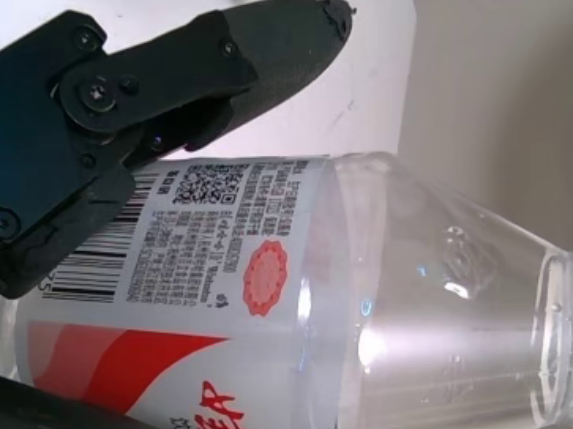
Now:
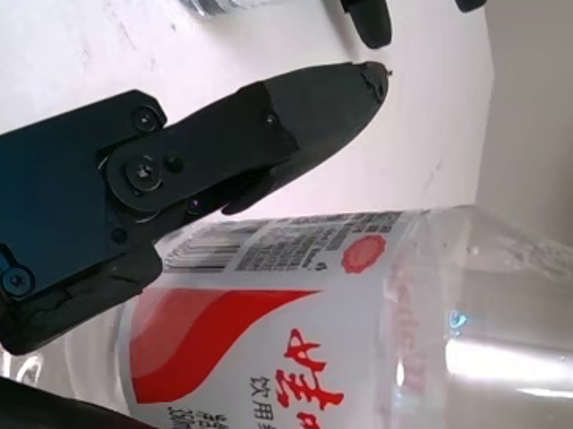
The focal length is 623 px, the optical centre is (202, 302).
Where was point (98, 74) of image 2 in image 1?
out of view
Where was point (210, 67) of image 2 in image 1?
out of view
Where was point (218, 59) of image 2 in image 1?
out of view
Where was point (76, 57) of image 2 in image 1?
out of view
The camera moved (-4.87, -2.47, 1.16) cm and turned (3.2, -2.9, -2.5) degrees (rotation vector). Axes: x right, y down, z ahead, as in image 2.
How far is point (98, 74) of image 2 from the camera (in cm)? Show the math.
Match in image 1: out of view, so can't triangulate
Depth by eye ~ 20.6 cm
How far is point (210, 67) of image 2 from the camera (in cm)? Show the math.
Match in image 1: out of view, so can't triangulate
Depth by eye ~ 26.4 cm
